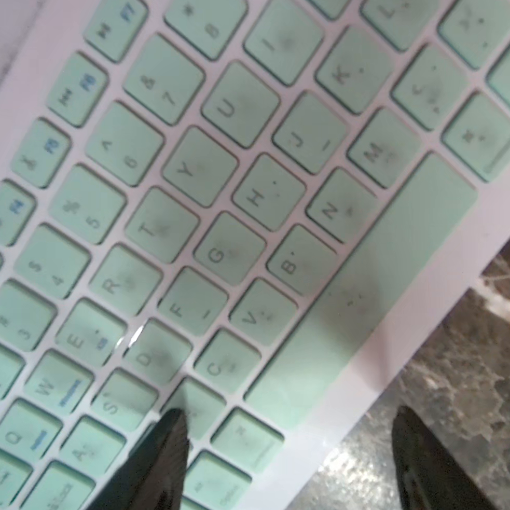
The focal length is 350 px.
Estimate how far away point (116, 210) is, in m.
0.090
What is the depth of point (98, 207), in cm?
9.0
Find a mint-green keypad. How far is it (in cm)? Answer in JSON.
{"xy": [352, 74], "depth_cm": 8.7}
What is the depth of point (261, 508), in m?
0.113
